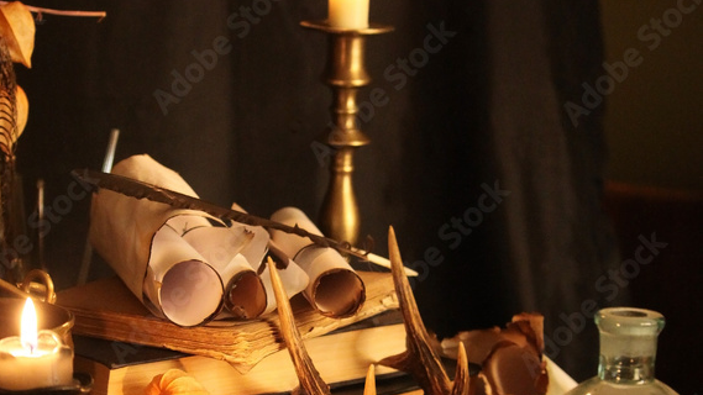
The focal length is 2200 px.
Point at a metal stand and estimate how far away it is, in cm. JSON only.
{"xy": [342, 126], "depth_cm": 151.7}
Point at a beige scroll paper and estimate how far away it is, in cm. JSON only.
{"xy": [184, 251], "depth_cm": 129.6}
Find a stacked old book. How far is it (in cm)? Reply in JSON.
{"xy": [236, 394], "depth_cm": 131.0}
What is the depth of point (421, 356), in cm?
129.3
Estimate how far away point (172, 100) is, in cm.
160.2
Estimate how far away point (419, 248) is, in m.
1.785
